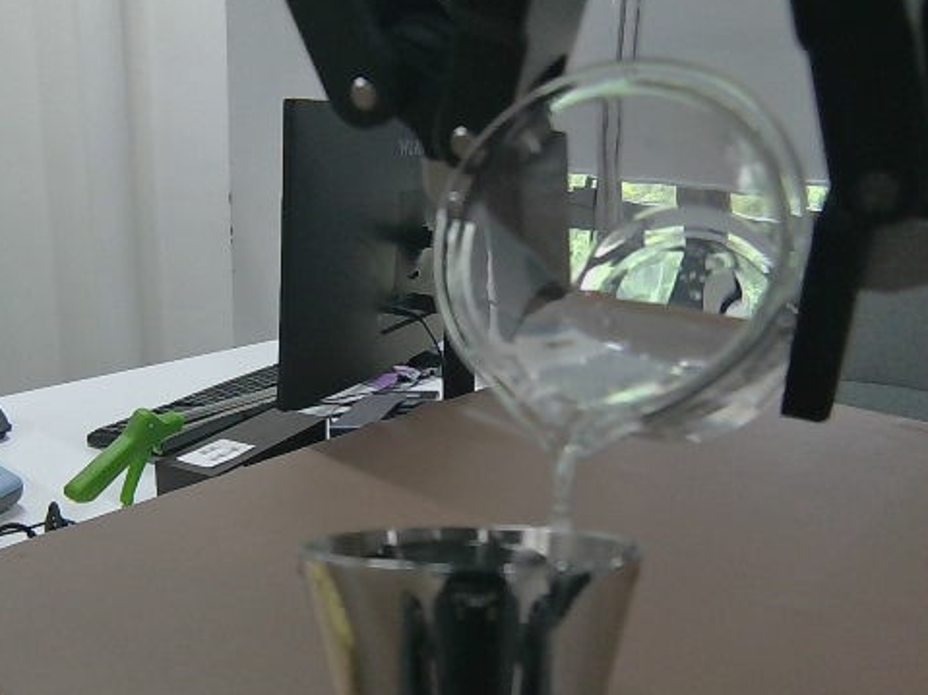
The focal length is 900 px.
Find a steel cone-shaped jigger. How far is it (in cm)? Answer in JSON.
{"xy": [471, 680], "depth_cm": 12.0}
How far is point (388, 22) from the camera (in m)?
0.150
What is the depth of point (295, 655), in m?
0.575
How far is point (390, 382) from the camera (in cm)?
143.2
